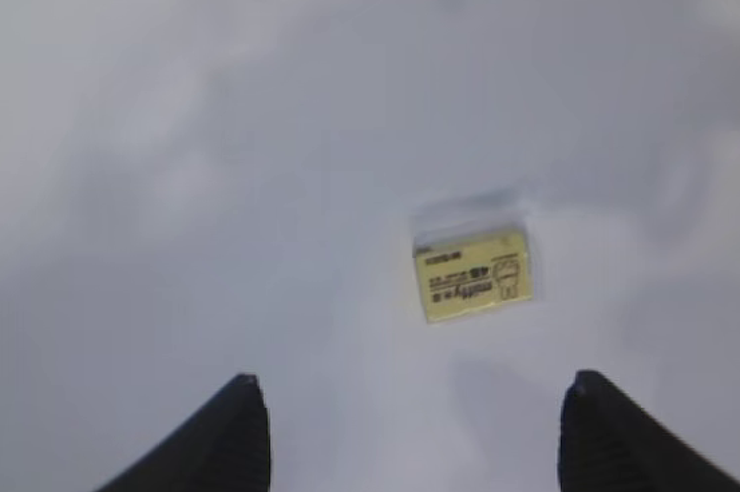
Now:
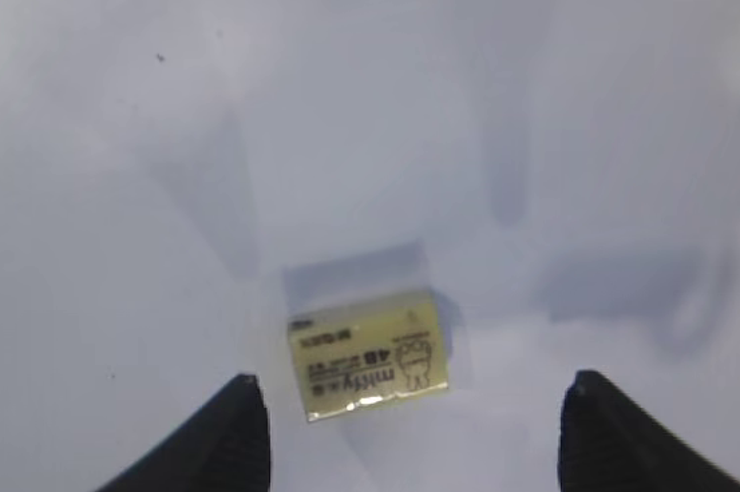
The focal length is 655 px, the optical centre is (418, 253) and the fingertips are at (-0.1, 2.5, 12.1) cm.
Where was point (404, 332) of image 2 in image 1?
[500, 253]
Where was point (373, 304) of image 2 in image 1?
[474, 236]
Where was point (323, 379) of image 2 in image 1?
[440, 289]
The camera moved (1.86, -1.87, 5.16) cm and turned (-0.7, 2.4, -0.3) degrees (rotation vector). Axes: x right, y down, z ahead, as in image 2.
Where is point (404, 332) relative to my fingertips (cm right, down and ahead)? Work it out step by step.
Same point in image 1: (500, 253)
Lens distortion: small
With the camera's turn undone = (500, 253) rotated by (0.7, -2.4, 0.3) degrees = (472, 245)
Shift in y = 245 - 332 = -87 px
Pixels from centre = 245 - 253 = -8 px
Depth = (focal length * move down - pixels from centre * move ahead) / shift = (655 * (-1.87) - (-8) * 5.16) / (-87) = (-1224.85 - (-41.28)) / (-87) = -1183.57 / (-87) = 13.6 cm
Right of the camera = (x - centre x) * depth / focal length = (404 - 418) * 13.6 / 655 = -0.3 cm
Down from the camera = (y - centre y) * depth / focal length = (332 - 253) * 13.6 / 655 = 1.6 cm
Offset = (right, down, depth) - fingertips = (-0.3, 1.6, 13.6) - (-0.1, 2.5, 12.1) = (-0.2, -0.9, 1.5) cm
Between the fingers? no
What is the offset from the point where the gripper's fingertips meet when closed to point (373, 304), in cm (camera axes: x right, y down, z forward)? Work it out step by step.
Same point in image 1: (474, 236)
Lens distortion: small
With the camera's turn undone = (474, 236) rotated by (0.7, -2.4, 0.3) degrees = (447, 228)
Shift in y = 228 - 304 = -76 px
Pixels from centre = 228 - 253 = -25 px
Depth = (focal length * move down - pixels from centre * move ahead) / shift = (655 * (-1.87) - (-25) * 5.16) / (-76) = (-1224.85 - (-129)) / (-76) = -1095.85 / (-76) = 14.4 cm
Right of the camera = (x - centre x) * depth / focal length = (373 - 418) * 14.4 / 655 = -1.0 cm
Down from the camera = (y - centre y) * depth / focal length = (304 - 253) * 14.4 / 655 = 1.1 cm
Offset = (right, down, depth) - fingertips = (-1.0, 1.1, 14.4) - (-0.1, 2.5, 12.1) = (-0.9, -1.4, 2.3) cm
Between the fingers? no
